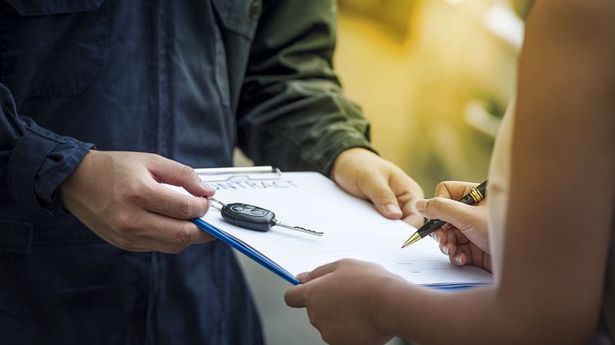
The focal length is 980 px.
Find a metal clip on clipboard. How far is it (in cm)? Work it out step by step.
Pixel: (238, 173)
Opposite edges: (197, 174), (281, 172)
Span in pixels = sqrt((281 - 197)**2 + (174 - 172)**2) = 84 px
Real span ~ 8.3 cm
Distance from the camera = focal length * real span / span in pixels = 980 * 8.3 / 84 = 96.8 cm
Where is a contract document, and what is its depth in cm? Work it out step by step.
Pixel: (336, 226)
Opposite edges: (178, 189), (490, 276)
Span in pixels = sqrt((490 - 178)**2 + (276 - 189)**2) = 324 px
Real span ~ 28.0 cm
Distance from the camera = focal length * real span / span in pixels = 980 * 28.0 / 324 = 84.7 cm
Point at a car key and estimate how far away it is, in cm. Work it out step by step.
Pixel: (256, 218)
Opposite edges: (220, 210), (322, 234)
Span in pixels = sqrt((322 - 220)**2 + (234 - 210)**2) = 105 px
Real span ~ 8.9 cm
Distance from the camera = focal length * real span / span in pixels = 980 * 8.9 / 105 = 83.1 cm
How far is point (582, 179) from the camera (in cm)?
62.5
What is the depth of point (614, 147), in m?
0.629
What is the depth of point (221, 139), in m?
1.057
